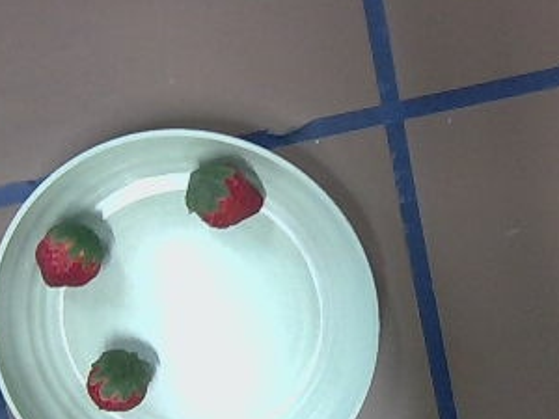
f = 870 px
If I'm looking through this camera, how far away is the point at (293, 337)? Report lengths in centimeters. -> It's about 45.8 centimeters away.
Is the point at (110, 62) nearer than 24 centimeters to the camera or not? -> no
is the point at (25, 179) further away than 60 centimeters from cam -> no
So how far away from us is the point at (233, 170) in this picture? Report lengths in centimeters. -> Roughly 43.3 centimeters.
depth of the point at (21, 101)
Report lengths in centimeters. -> 45.5 centimeters from the camera.
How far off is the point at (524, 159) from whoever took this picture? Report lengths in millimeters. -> The point at (524, 159) sits about 443 millimeters away.
